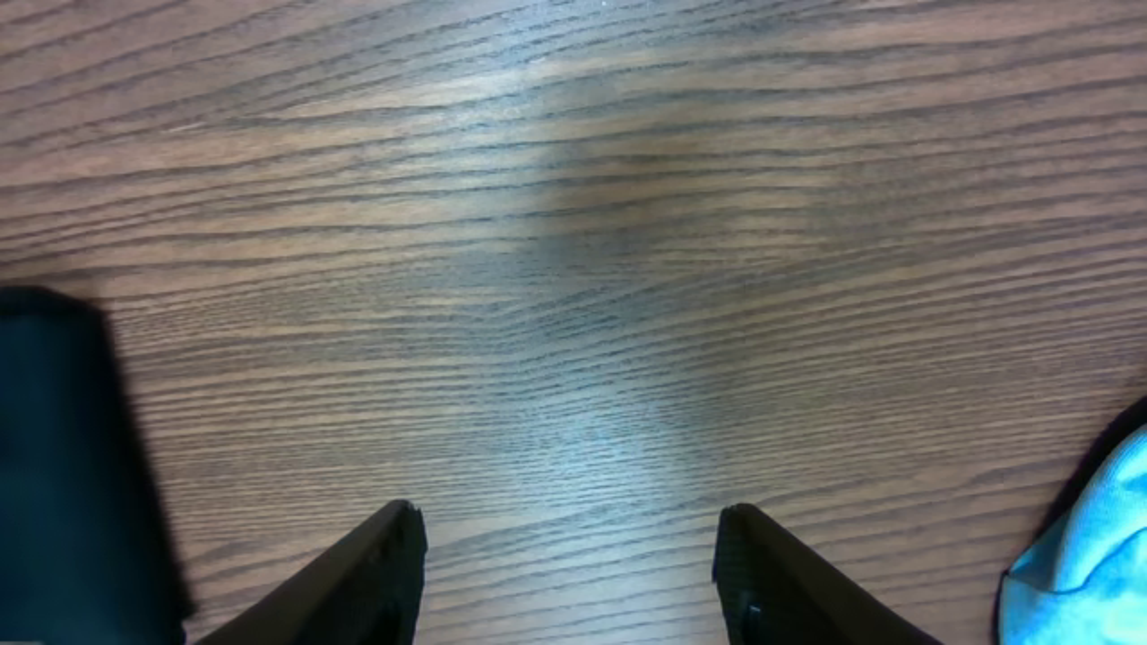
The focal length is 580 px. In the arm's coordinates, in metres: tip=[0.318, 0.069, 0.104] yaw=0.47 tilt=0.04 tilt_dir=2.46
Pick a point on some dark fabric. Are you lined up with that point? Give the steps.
Dark fabric: at (90, 576)
Spot straight below the gripper: (576, 298)
Offset right in the picture ≈ -0.188 m
Offset up in the picture ≈ -0.109 m
Picture right, in the arm's axes = (cos(yaw), sin(yaw)) = (cos(0.47), sin(0.47)) = (0.892, 0.453)
Picture up, in the arm's axes = (-sin(yaw), cos(yaw)) = (-0.453, 0.892)
Move = offset right × picture right + offset up × picture up = -0.188 × (0.892, 0.453) + (-0.109) × (-0.453, 0.892) = (-0.118, -0.182) m
Goal = tip + move = (0.318, 0.069) + (-0.118, -0.182) = (0.200, -0.113) m
Length of the move = √((-0.118)² + (-0.182)²) = 0.217 m
Lined up (within 0.02 m)? 0.217 ≥ 0.02, so no
